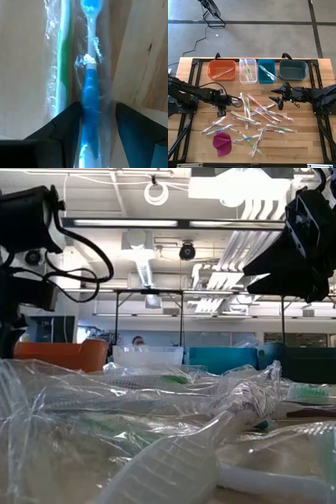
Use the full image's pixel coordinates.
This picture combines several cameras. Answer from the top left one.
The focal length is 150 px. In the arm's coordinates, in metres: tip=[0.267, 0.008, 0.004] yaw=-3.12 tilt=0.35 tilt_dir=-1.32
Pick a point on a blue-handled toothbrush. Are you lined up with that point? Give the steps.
Blue-handled toothbrush: pixel (90, 89)
Where the gripper would land: (98, 112)
Offset right in the image: about -0.005 m
Offset up in the image: about 0.017 m
Image right, in the arm's axes = (cos(yaw), sin(yaw)) = (cos(-3.12), sin(-3.12)) = (-1.000, -0.022)
Image up, in the arm's axes = (-sin(yaw), cos(yaw)) = (0.022, -1.000)
Move = offset right * image right + offset up * image up = -0.005 * (-1.000, -0.022) + 0.017 * (0.022, -1.000) = (0.005, -0.017) m
Goal = tip + move = (0.267, 0.008) + (0.005, -0.017) = (0.272, -0.009) m
Length of the move = sqrt(0.005^2 + (-0.017)^2) = 0.018 m
Lined up (within 0.02 m)? 0.018 < 0.02, so yes
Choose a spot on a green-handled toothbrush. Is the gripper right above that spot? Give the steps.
Green-handled toothbrush: pixel (62, 56)
Where the gripper would land: (98, 112)
Offset right in the image: about -0.023 m
Offset up in the image: about 0.039 m
Image right, in the arm's axes = (cos(yaw), sin(yaw)) = (cos(-3.12), sin(-3.12)) = (-1.000, -0.022)
Image up, in the arm's axes = (-sin(yaw), cos(yaw)) = (0.022, -1.000)
Move = offset right * image right + offset up * image up = -0.023 * (-1.000, -0.022) + 0.039 * (0.022, -1.000) = (0.024, -0.038) m
Goal = tip + move = (0.267, 0.008) + (0.024, -0.038) = (0.291, -0.030) m
Length of the move = sqrt(0.024^2 + (-0.038)^2) = 0.045 m
Lined up (within 0.02 m)? 0.045 >= 0.02, so no
